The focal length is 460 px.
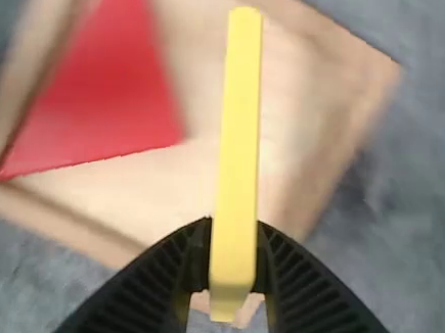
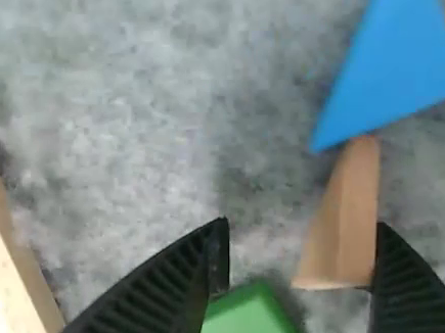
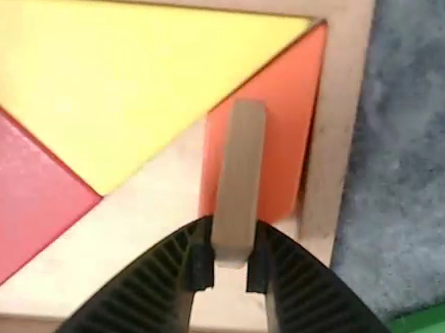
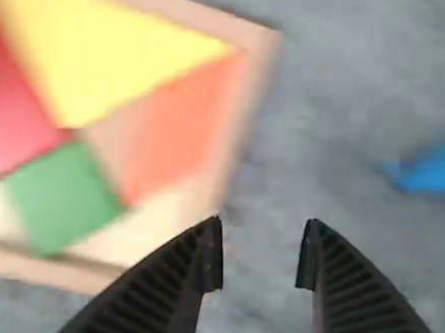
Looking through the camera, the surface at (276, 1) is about 18.4 cm away.
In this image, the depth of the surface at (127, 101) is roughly 17.8 cm.
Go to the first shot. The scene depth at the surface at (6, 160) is 17.2 cm.
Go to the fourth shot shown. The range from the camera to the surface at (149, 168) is 18.4 cm.
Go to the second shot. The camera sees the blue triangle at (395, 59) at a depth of 9.1 cm.
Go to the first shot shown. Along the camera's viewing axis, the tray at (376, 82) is 17.1 cm out.
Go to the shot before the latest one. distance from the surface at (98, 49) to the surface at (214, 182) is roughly 4.3 cm
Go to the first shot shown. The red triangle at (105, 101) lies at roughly 16.8 cm from the camera.
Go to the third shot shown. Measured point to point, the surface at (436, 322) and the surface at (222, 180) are 8.6 cm apart.
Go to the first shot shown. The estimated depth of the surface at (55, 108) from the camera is 16.9 cm.
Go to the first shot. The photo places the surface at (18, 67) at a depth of 16.5 cm.
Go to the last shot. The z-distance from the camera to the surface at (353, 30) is 18.7 cm.
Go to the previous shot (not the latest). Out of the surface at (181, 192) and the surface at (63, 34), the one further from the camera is the surface at (181, 192).
